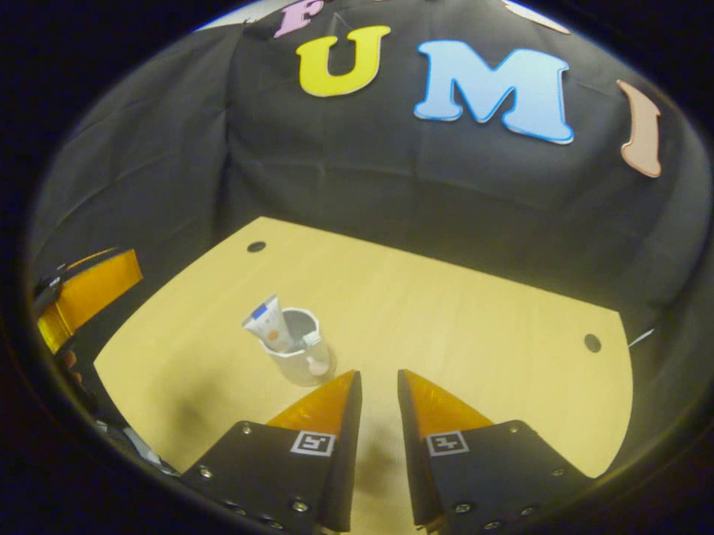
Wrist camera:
* **pixel 405,308 depth value (meters):** 0.406
* **pixel 262,115 depth from viewpoint (meters):** 0.683
* **direct distance pixel 183,227–pixel 478,104 (meters):** 1.365
* **Distance (pixel 257,149, pixel 386,331) (meters):** 0.883
* **pixel 478,104 observed depth (meters):** 0.347
* **sensor-to-pixel 483,137 distance (meters):** 0.389
* **pixel 183,227 distance to camera (meters):** 1.009
* **spatial distance pixel 405,308 to pixel 483,137 (meters):** 0.445
